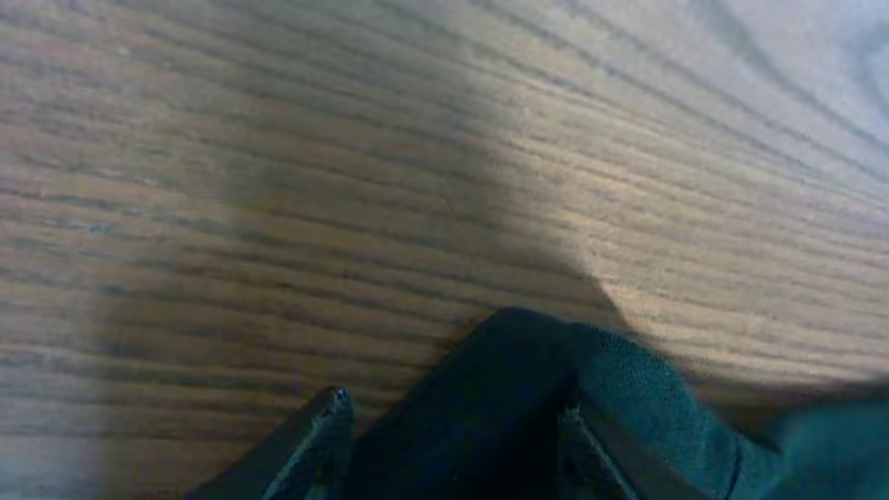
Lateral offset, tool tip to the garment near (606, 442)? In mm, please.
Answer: 25 mm right
